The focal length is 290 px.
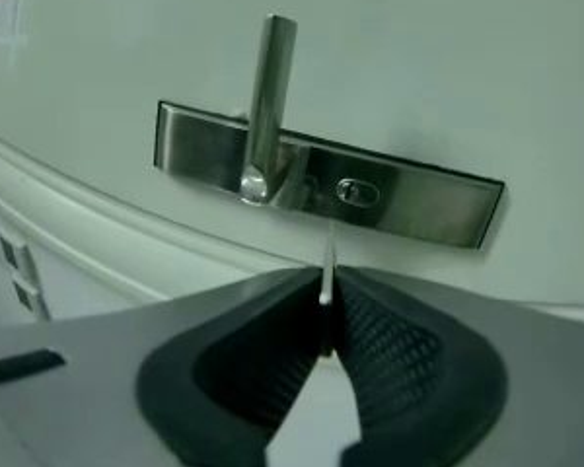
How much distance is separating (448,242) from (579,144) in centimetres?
15.5

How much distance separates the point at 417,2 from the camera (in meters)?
0.16

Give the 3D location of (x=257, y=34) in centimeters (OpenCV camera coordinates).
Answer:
(-3.3, -16.2, 20.6)

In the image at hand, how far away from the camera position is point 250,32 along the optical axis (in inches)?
8.14

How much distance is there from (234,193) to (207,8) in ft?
0.57

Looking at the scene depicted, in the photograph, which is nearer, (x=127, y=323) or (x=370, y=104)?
(x=127, y=323)

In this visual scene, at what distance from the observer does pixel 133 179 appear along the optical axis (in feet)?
1.02

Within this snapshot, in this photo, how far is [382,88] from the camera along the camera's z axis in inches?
8.08

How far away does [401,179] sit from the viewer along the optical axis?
9.18 inches

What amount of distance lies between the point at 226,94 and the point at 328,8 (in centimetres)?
11.7

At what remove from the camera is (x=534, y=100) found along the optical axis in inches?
7.09

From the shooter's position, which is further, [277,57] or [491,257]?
[491,257]

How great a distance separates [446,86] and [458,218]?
11.8cm

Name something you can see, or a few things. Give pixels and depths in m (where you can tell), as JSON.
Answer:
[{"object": "keyhole", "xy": [357, 195], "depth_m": 0.248}, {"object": "lock plate", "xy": [431, 199], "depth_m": 0.237}, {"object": "key", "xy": [328, 285]}]

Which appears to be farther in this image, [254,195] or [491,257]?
[491,257]

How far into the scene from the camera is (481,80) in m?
0.18

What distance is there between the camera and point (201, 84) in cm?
24.0

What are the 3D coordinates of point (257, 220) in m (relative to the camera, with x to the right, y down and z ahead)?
(-0.033, -0.012, 0.296)
